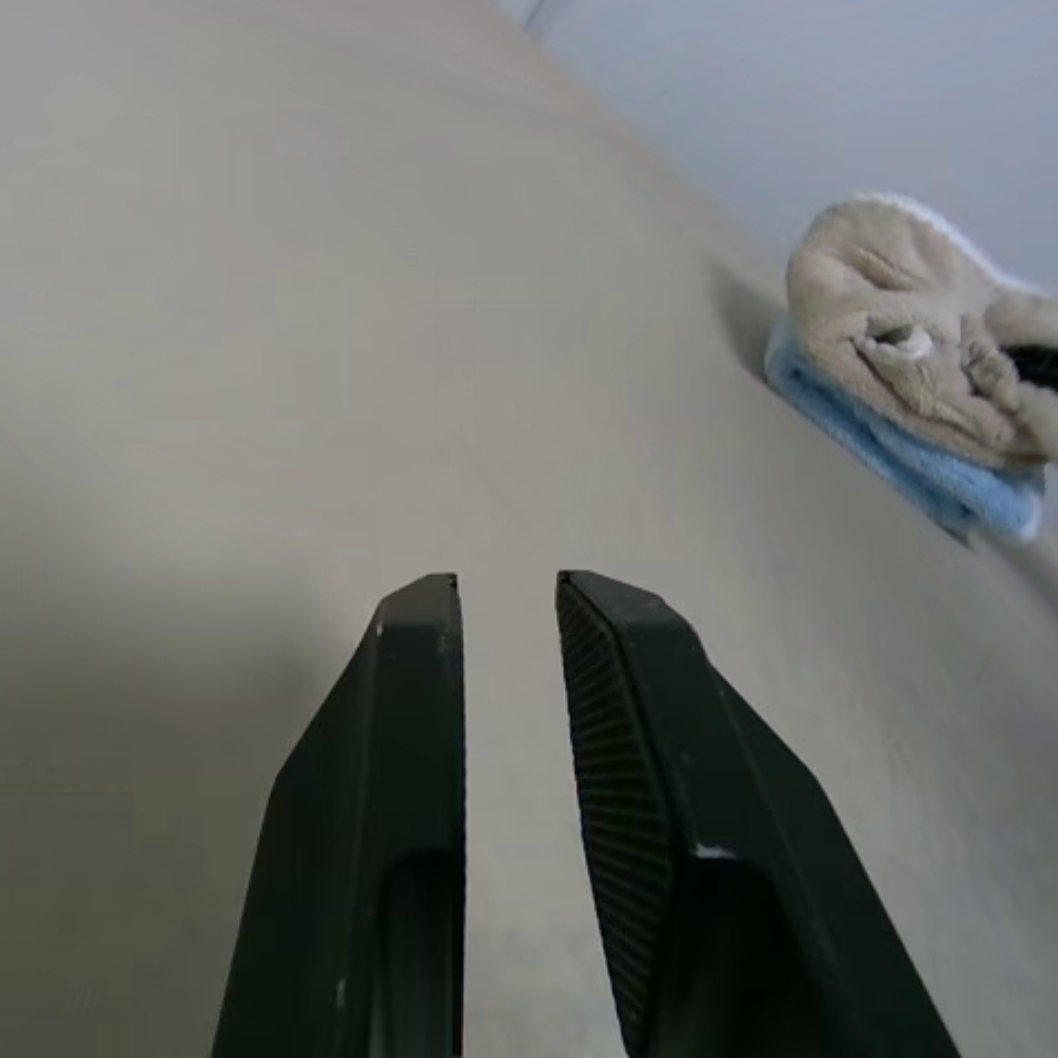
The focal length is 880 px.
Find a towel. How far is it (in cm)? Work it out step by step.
Location: (961, 493)
Opposite edges: (765, 361), (1038, 526)
Apparent span = sqrt((1038 - 765)^2 + (526 - 361)^2) = 319 px
Actual span: about 14.9 cm
Distance = focal length * actual span / apparent span = 880 * 14.9 / 319 = 41.1 cm
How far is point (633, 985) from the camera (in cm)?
7.0
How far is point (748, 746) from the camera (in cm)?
6.7
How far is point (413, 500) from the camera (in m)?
0.206
